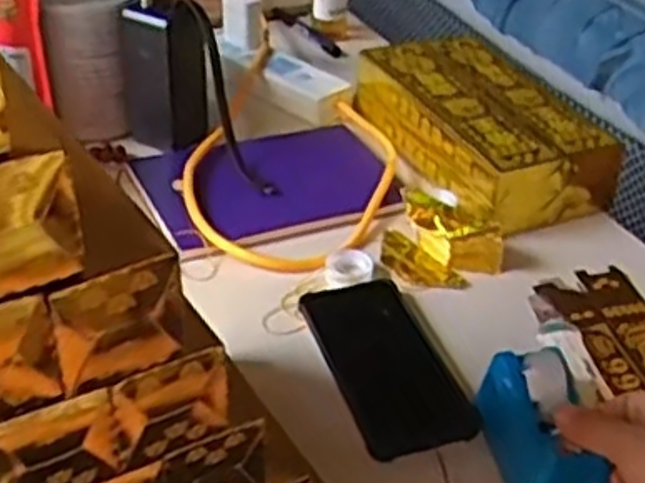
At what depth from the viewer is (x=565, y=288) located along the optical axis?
2.495 ft

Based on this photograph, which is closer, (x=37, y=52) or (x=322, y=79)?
(x=37, y=52)

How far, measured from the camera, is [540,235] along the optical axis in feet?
2.738

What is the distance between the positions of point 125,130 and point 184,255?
0.209 metres

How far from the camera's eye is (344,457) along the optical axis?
0.613 meters

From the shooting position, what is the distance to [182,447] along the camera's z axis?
1.220 ft

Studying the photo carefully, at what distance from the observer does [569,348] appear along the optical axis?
0.682 m

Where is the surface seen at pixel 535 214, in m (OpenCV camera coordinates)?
(0.186, -0.024, 0.832)

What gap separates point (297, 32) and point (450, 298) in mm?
513

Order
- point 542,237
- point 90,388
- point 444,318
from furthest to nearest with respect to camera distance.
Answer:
1. point 542,237
2. point 444,318
3. point 90,388

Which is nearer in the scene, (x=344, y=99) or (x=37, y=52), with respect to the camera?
(x=37, y=52)

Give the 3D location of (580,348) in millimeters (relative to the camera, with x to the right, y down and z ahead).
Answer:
(185, 77, 679)

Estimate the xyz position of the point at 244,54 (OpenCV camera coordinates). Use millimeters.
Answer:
(-81, -197, 1035)

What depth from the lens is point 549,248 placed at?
812 mm

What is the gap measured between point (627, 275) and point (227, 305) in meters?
0.325

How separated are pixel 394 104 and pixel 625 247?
26.1 centimetres

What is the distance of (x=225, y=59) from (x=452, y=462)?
1.907 ft

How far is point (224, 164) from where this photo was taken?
2.813ft

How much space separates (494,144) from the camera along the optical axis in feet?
2.690

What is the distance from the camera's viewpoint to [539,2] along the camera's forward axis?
1.666 m

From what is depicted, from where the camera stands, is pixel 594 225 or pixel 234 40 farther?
pixel 234 40

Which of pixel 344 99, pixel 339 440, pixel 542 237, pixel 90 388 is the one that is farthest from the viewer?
pixel 344 99

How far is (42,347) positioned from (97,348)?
0.018 m
